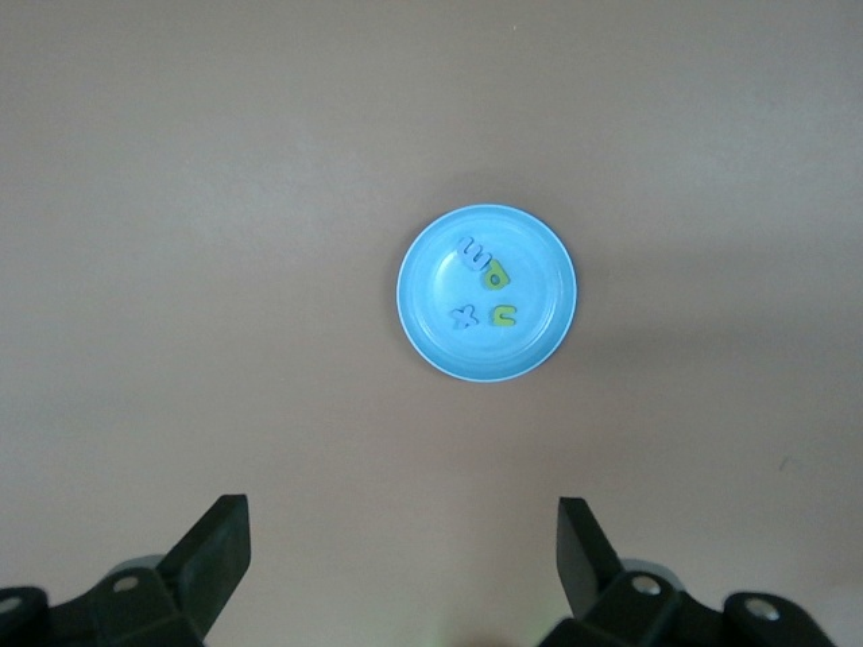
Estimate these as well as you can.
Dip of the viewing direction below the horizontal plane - 79°
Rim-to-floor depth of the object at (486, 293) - 2.1 cm
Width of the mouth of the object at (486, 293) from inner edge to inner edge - 18.8 cm
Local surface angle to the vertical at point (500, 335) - 89°
